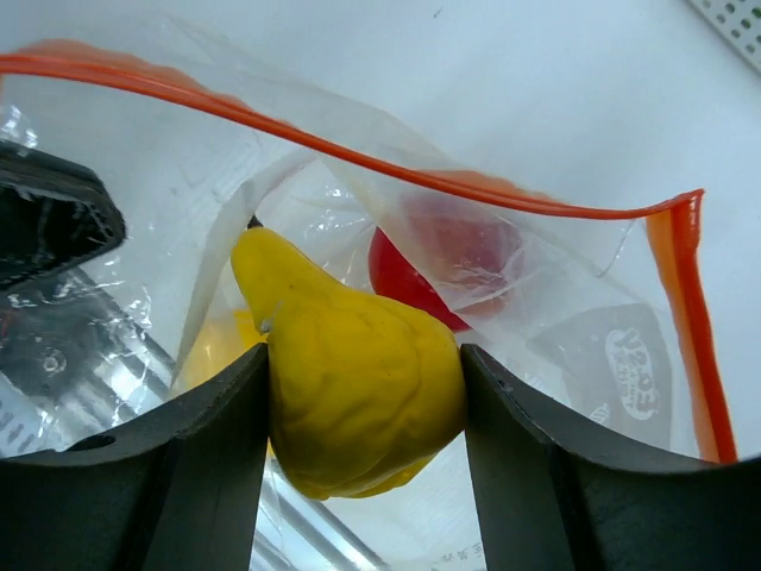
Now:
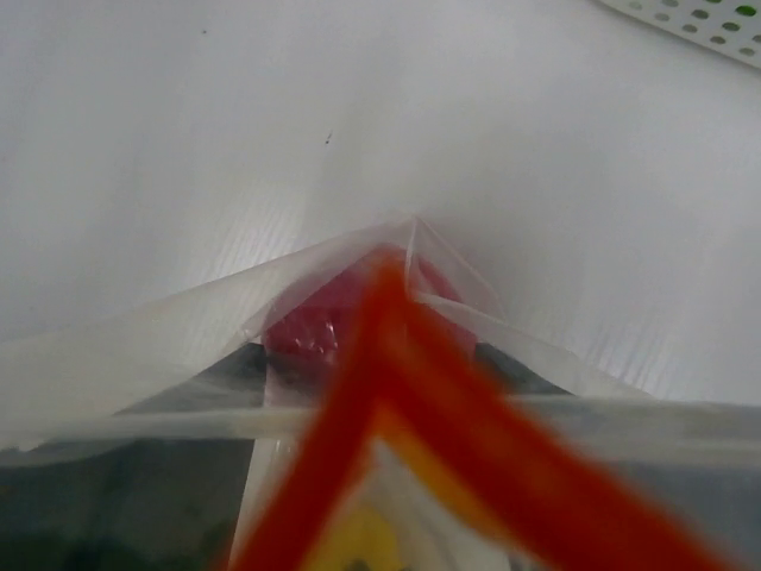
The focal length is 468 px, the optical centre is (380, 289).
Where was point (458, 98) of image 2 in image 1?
[543, 16]
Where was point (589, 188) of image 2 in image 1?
[609, 114]
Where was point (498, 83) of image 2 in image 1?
[575, 16]
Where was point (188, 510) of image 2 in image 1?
on the gripper
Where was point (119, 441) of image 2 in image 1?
on the gripper
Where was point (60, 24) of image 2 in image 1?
out of view
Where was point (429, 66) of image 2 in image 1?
out of view
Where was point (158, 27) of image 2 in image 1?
out of view
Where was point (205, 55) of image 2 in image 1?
out of view
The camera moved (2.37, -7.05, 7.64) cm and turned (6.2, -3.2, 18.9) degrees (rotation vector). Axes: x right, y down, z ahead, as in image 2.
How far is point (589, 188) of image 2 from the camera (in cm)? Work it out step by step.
Same point in image 1: (609, 114)
Lens distortion: small
Corrected for the turn = (609, 114) rotated by (-6.2, 3.2, -18.9) degrees = (571, 98)
Disparity in y = 98 - 188 = -90 px
Pixels from centre = 98 - 289 = -191 px
Depth = (focal length * move down - pixels from centre * move ahead) / disparity = (468 * (-7.05) - (-191) * 7.64) / (-90) = (-3299.4 - (-1459.24)) / (-90) = -1840.16 / (-90) = 20.4 cm
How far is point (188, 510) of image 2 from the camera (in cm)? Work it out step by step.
Same point in image 1: it moves with the camera, so can't triangulate
Estimated depth ~ 8.9 cm
